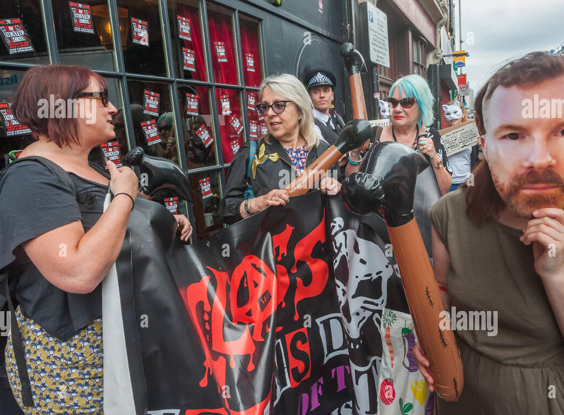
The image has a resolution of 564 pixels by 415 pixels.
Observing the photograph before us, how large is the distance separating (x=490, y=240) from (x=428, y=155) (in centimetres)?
111

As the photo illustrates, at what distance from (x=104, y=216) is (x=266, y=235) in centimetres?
69

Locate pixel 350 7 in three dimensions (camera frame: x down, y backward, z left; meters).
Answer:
(-3.54, -6.42, -1.22)

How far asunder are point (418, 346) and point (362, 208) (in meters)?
0.60

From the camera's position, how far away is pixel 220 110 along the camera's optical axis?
3.77 meters

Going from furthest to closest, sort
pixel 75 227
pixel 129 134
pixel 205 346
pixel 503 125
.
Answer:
pixel 129 134 > pixel 205 346 > pixel 75 227 > pixel 503 125

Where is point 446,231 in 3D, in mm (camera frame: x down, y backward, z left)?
(82, -1219, -566)

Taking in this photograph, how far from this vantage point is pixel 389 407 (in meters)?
1.49

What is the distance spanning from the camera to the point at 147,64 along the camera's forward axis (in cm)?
306

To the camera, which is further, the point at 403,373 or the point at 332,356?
the point at 332,356

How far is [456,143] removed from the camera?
270 cm

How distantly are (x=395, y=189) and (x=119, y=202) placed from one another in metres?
0.96

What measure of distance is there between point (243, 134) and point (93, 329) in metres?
2.93

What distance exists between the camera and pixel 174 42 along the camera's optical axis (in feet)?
10.9

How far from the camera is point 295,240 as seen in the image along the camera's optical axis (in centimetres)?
176

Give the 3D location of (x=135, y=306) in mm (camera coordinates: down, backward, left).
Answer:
(371, -1424, 548)

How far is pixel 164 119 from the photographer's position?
3.17 meters

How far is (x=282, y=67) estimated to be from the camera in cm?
471

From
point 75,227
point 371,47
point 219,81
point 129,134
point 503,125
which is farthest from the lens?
point 371,47

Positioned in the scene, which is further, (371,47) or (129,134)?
(371,47)

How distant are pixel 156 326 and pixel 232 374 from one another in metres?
0.38

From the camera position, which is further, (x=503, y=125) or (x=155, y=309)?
(x=155, y=309)

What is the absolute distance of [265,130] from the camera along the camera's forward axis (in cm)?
438
